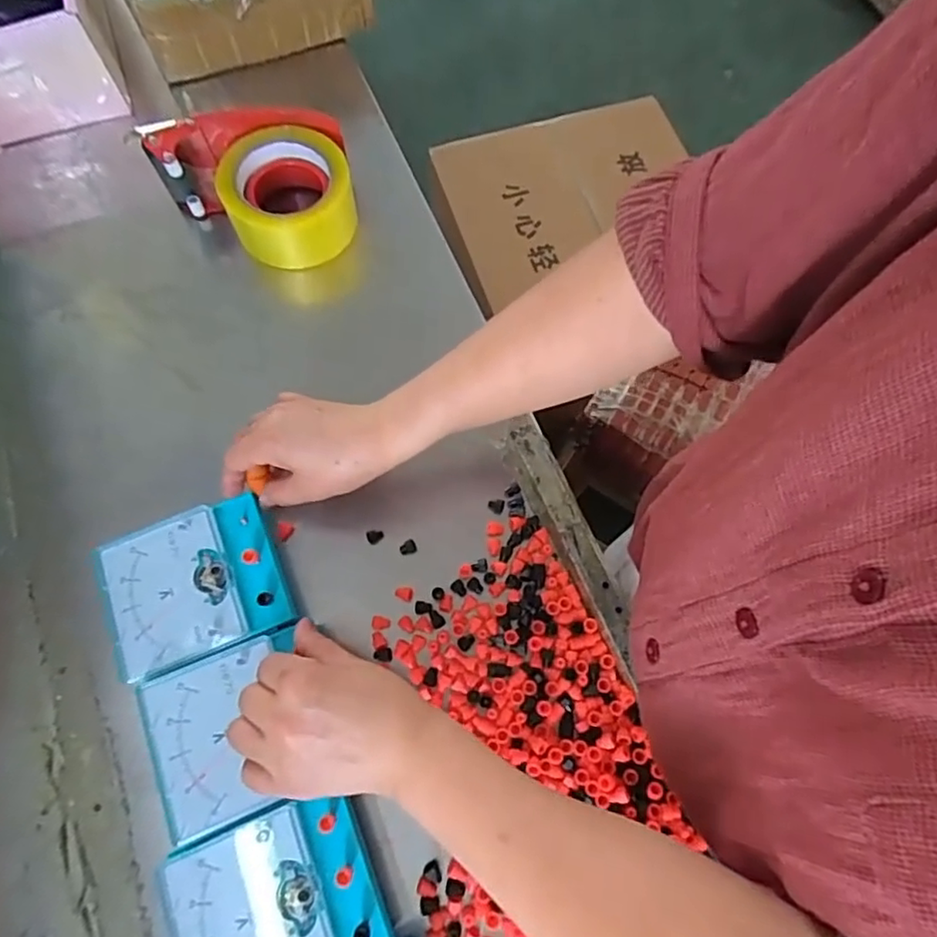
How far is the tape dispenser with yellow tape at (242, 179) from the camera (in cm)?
53.3
